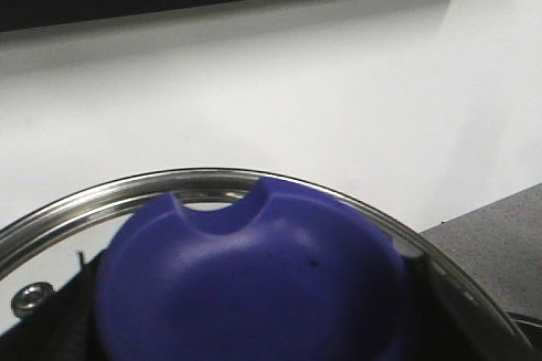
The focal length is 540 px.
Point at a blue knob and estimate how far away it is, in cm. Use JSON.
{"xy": [258, 309], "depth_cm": 9.6}
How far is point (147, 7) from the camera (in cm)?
28.4
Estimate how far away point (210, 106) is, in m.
0.40
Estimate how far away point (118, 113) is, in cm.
36.2
